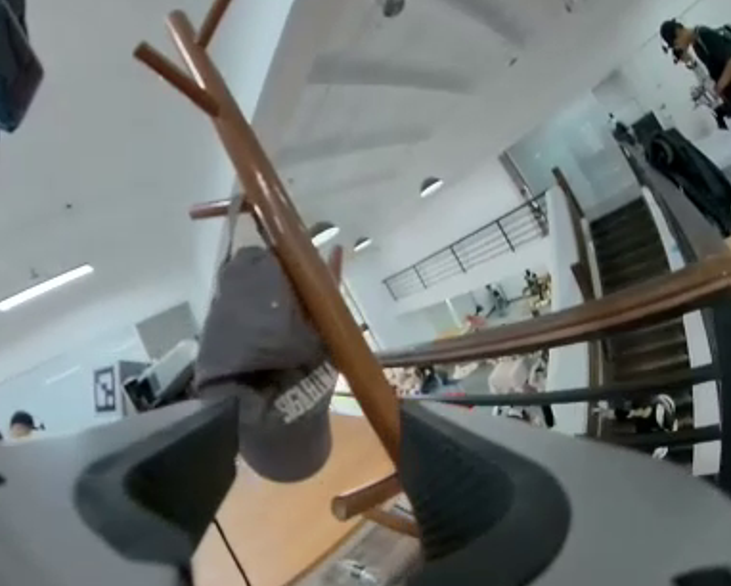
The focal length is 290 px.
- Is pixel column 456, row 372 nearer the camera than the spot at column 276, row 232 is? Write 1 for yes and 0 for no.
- 0
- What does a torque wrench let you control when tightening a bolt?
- It lets you control how much turning force is applied to the bolt.
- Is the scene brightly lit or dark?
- Brightly lit
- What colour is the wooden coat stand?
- The coat stand is reddish brown.
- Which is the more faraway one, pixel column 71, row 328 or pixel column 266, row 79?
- That would be pixel column 71, row 328.
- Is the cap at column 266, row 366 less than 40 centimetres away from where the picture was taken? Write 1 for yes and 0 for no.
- 1
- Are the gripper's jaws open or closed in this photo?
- Open
